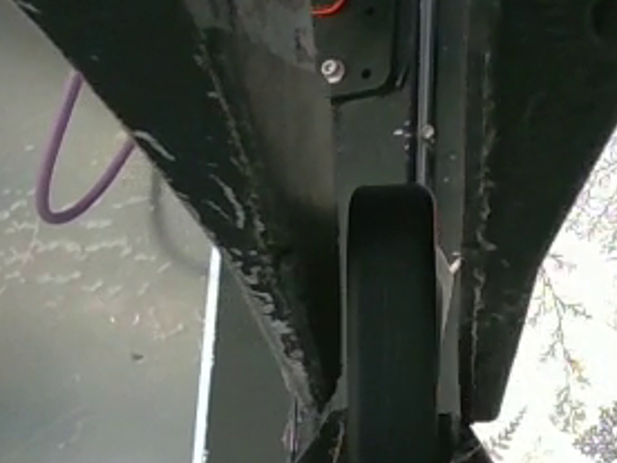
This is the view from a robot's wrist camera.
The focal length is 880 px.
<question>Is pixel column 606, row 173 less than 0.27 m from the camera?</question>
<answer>no</answer>
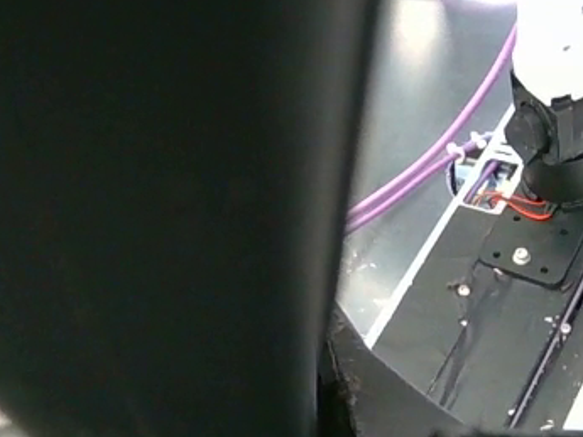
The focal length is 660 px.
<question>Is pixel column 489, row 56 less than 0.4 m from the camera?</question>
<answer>no</answer>
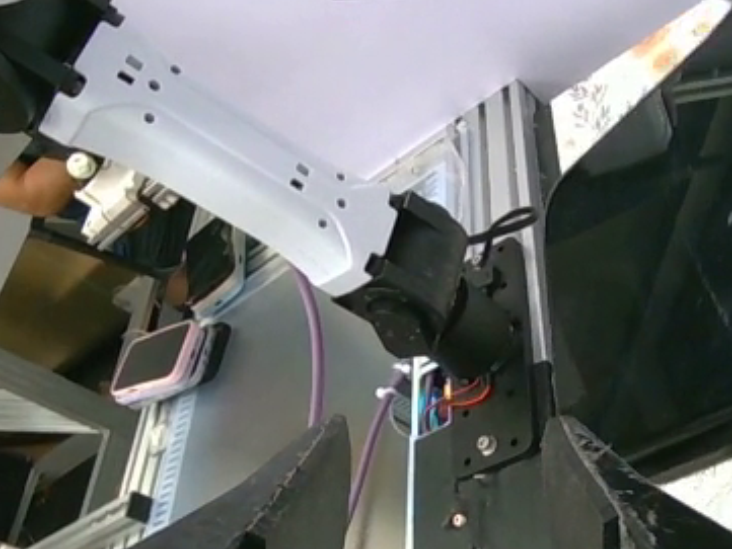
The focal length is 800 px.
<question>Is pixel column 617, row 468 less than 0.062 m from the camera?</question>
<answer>no</answer>
